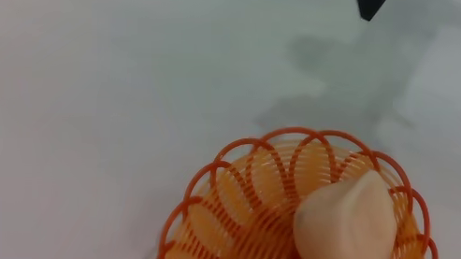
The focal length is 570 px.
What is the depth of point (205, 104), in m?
0.432
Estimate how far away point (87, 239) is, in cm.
32.6
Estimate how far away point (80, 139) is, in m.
0.384
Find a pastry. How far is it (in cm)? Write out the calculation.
Position in the image: (345, 227)
Endpoints: (297, 252), (394, 215)
Apparent size = sqrt((394 - 297)^2 + (252 - 215)^2) = 104 px
True size ≈ 5.4 cm
Depth = focal length * true size / apparent size = 570 * 5.4 / 104 = 29.6 cm
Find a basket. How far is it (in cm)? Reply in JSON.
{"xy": [253, 213], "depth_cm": 33.1}
